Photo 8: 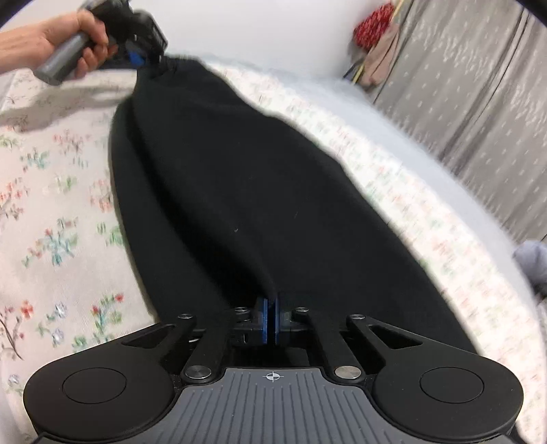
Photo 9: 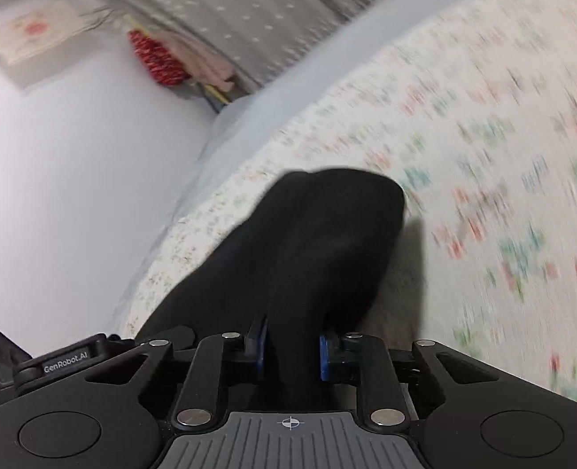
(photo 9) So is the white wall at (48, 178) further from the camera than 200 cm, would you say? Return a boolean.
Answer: false
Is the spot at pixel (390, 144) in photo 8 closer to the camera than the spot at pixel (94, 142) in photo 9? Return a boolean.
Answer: true
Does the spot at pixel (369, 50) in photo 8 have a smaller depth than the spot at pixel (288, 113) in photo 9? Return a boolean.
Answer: false
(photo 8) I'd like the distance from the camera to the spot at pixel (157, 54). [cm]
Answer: 26 cm
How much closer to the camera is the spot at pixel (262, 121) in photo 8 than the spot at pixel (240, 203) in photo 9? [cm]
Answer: 18 cm
